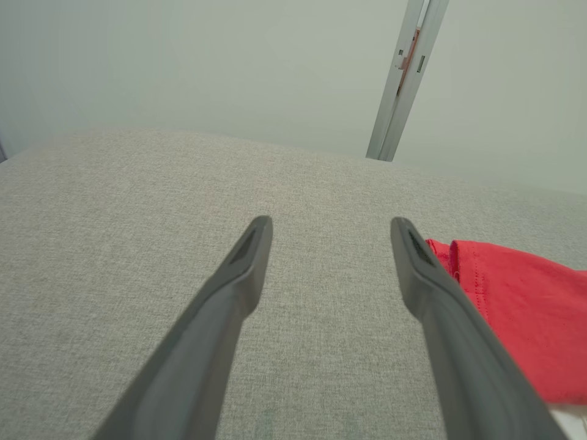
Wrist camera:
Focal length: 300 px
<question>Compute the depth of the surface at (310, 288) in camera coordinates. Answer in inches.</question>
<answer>9.1 in</answer>
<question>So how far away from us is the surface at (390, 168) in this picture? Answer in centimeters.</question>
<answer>43.1 cm</answer>
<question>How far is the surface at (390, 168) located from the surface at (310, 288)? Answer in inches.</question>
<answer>10.7 in</answer>
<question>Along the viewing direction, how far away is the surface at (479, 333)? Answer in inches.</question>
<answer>2.4 in</answer>
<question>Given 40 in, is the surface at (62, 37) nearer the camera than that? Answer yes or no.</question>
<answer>Yes</answer>
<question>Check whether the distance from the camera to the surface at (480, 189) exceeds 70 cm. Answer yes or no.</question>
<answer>No</answer>
